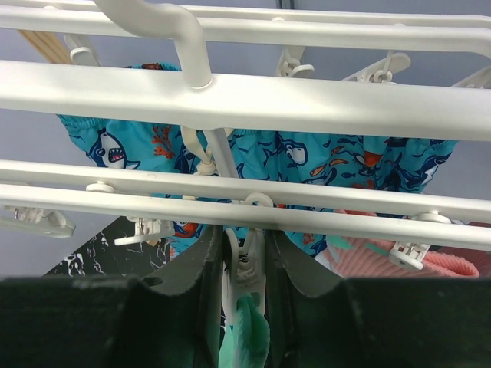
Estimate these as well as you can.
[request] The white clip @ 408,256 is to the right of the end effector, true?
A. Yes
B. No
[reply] A
